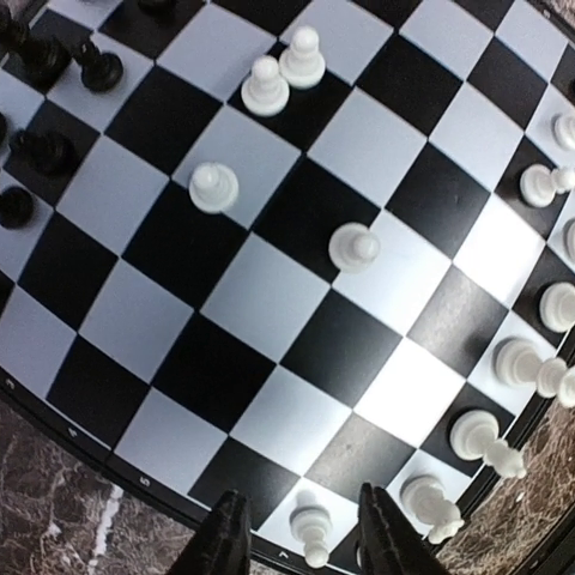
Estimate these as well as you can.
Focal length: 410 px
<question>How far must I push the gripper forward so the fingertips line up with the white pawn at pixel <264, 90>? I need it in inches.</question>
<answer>2.9 in</answer>
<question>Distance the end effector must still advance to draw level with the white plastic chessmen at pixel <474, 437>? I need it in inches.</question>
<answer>1.5 in</answer>
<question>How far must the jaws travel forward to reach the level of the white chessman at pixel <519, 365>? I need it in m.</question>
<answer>0.047 m</answer>
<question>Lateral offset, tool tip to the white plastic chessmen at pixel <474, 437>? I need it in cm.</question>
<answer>right by 6.3 cm</answer>
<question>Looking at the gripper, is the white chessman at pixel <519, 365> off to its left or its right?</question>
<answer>right</answer>
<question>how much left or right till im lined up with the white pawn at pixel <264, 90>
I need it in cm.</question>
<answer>left by 1.3 cm</answer>
